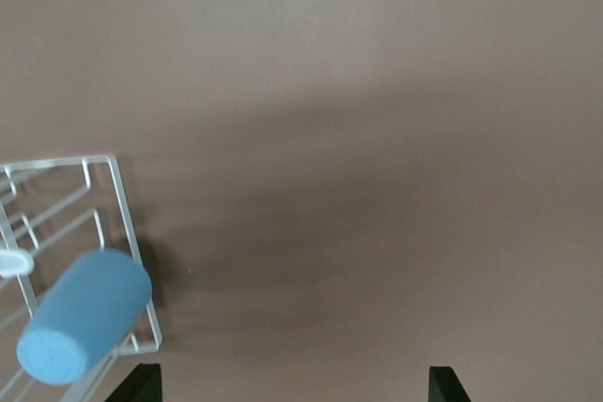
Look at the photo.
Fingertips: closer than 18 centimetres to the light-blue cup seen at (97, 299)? no
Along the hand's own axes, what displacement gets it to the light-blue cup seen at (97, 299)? 18.7 centimetres left, then 4.1 centimetres down, then 22.0 centimetres forward
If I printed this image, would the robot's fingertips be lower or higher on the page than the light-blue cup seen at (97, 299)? lower
